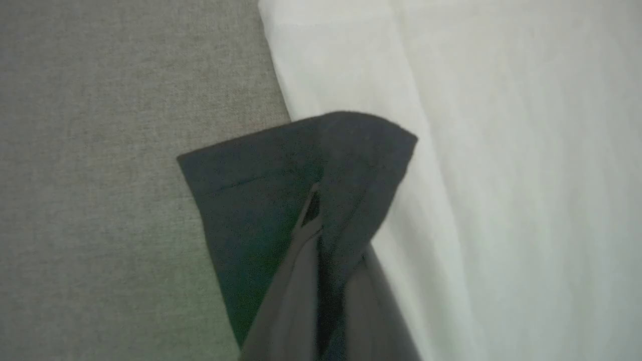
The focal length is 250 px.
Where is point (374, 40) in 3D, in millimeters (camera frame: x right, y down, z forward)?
(27, -63, 119)

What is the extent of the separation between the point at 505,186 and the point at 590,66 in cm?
8.1

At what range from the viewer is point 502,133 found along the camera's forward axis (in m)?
0.11

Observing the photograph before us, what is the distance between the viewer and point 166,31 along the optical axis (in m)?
0.13

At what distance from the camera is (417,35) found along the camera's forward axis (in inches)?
4.69

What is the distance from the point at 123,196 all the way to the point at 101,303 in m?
0.05

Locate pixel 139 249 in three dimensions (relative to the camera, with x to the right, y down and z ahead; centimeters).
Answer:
(-8.6, 3.8, 11.6)

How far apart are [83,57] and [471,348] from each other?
0.793 feet

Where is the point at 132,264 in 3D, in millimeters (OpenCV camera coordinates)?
(-90, 45, 115)

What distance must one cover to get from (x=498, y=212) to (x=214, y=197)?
0.13 metres

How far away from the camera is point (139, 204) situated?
117mm

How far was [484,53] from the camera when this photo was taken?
0.389ft

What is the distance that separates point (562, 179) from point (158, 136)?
0.643ft

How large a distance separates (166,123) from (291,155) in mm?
65

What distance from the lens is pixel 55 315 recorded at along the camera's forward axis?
0.11 m

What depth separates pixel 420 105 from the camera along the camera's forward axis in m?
0.12

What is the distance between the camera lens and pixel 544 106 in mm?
116

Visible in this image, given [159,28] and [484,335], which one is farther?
[159,28]

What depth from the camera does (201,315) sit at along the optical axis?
112mm
